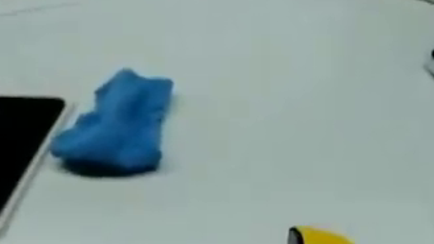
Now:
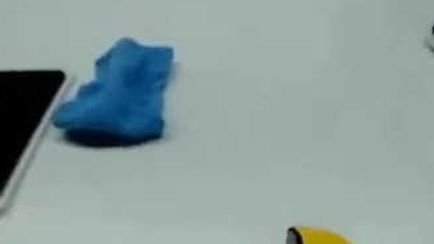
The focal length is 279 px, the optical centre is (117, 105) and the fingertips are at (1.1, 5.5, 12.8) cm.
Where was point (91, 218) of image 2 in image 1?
out of view
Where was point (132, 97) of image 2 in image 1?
[130, 128]
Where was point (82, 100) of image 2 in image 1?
[80, 130]
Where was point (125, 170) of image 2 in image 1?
[122, 200]
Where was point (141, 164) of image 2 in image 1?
[138, 194]
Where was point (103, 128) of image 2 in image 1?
[100, 159]
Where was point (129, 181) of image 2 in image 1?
[125, 211]
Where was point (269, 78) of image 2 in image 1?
[268, 109]
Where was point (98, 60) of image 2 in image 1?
[97, 89]
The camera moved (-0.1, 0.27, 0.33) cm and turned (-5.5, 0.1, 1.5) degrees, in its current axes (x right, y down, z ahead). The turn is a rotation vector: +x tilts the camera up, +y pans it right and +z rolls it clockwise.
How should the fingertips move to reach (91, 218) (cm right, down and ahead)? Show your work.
Same point in image 1: out of view, so can't triangulate
Estimated depth ≈ 16.7 cm
Right of the camera ≈ -1.6 cm
Down from the camera ≈ 7.2 cm
From the fingertips = (right, down, depth) − fingertips = (-1.6, 7.2, 16.7) − (1.1, 5.5, 12.8) = (-2.7, 1.7, 3.9) cm
Between the fingers? no
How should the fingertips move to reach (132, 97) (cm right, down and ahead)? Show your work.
Same point in image 1: (130, 128)
Lens distortion: small
Corrected for the turn = (130, 128) rotated by (5.5, -0.1, -1.5) degrees = (130, 101)
Shift in y = 101 − 97 = 4 px, too small to triangulate
Estimated depth ≈ 21.3 cm
Right of the camera = (x − centre x) × depth / focal length = (132 − 117) × 21.3 / 279 = 1.1 cm
Down from the camera = (y − centre y) × depth / focal length = (97 − 105) × 21.3 / 279 = -0.6 cm
From the fingertips = (right, down, depth) − fingertips = (1.1, -0.6, 21.3) − (1.1, 5.5, 12.8) = (0.0, -6.1, 8.5) cm
Between the fingers? no
